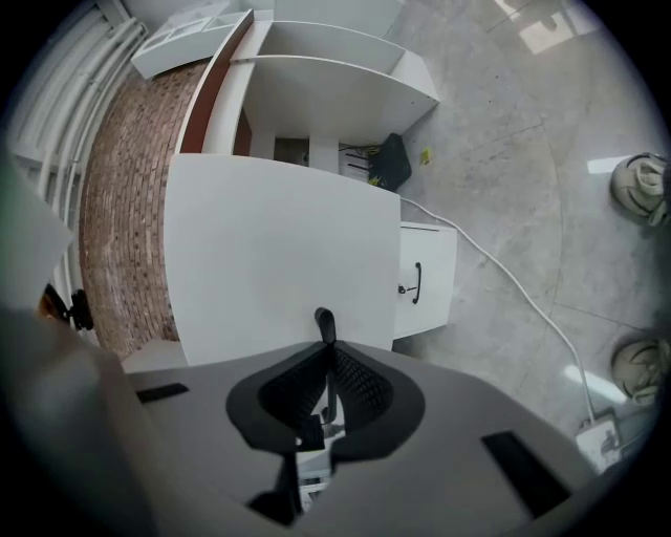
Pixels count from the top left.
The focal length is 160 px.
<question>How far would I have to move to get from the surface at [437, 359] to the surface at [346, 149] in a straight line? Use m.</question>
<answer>Around 1.067 meters.</answer>
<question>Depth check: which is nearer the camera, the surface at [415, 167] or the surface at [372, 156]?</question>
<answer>The surface at [415, 167].</answer>
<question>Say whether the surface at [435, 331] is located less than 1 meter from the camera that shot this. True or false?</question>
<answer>True.</answer>
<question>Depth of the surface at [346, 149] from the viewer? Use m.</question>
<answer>Around 0.745 meters.</answer>
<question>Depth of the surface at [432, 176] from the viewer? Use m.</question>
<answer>Around 0.505 meters.</answer>
